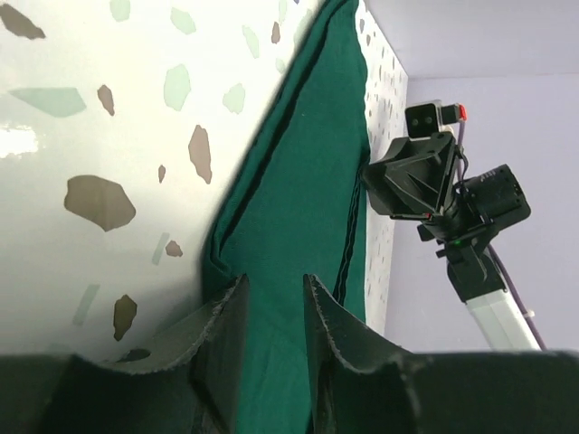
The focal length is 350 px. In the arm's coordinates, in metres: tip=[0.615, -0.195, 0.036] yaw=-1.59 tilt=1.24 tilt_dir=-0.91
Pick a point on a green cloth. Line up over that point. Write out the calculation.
Green cloth: at (280, 230)
Going straight down, the gripper lands at: (245, 273)
Offset right in the picture ≈ 0.036 m
Offset up in the picture ≈ 0.012 m
Picture right, in the arm's axes = (cos(yaw), sin(yaw)) = (cos(-1.59), sin(-1.59)) = (-0.019, -1.000)
Picture up, in the arm's axes = (-sin(yaw), cos(yaw)) = (1.000, -0.019)
Move = offset right × picture right + offset up × picture up = 0.036 × (-0.019, -1.000) + 0.012 × (1.000, -0.019) = (0.011, -0.036) m
Goal = tip + move = (0.615, -0.195) + (0.011, -0.036) = (0.626, -0.231) m
Length of the move = √(0.011² + (-0.036)²) = 0.038 m
Lined up before the move (within 0.02 m)? 0.038 ≥ 0.02, so no
